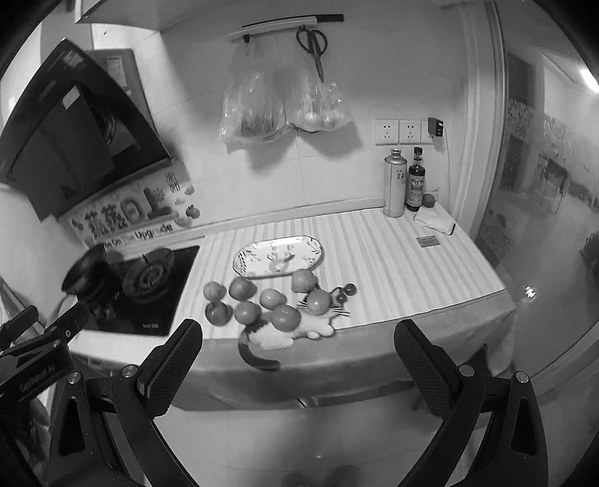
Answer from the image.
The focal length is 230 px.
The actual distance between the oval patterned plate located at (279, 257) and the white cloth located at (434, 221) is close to 0.556 m.
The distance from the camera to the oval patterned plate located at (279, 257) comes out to 0.724 m.
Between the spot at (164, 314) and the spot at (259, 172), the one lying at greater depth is the spot at (259, 172).
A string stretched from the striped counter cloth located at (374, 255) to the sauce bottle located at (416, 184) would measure 0.320 m.
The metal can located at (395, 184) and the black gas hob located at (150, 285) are 0.917 m apart.
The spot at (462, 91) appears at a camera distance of 0.506 m.
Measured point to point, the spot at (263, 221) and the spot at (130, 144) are 0.580 m apart.
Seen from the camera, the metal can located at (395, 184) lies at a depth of 0.701 m.
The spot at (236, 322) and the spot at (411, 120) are 0.835 m apart.
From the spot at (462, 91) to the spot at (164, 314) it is 1.268 m.
